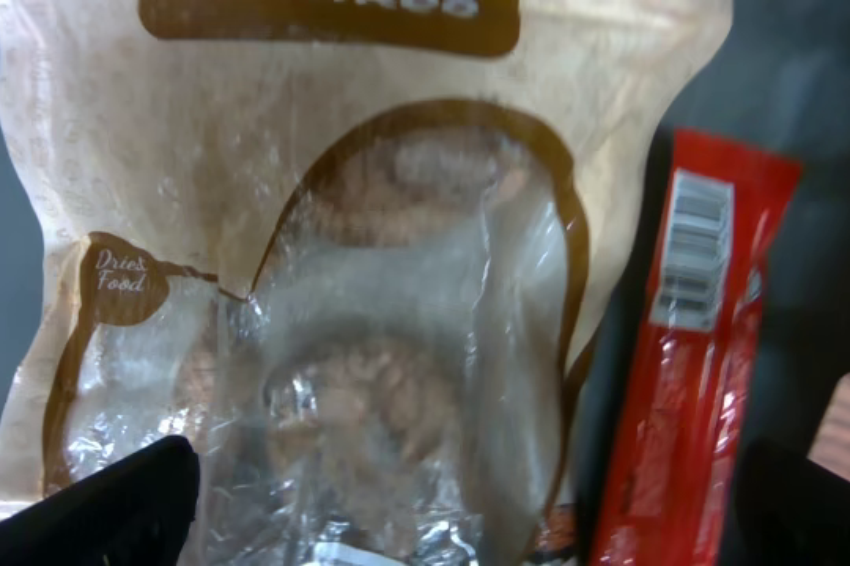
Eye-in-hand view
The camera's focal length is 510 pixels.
Which gripper-frame move puts the fingers right at the snack pouch @ (331, 173)?
left: 2.9 cm, then up: 4.4 cm, then forward: 4.3 cm
Would the gripper have to move left or right to meet the printed barcode @ (699, 230)?
right
How much more forward travel do the fingers need to be level with the printed barcode @ (699, 230)?
approx. 3.9 cm
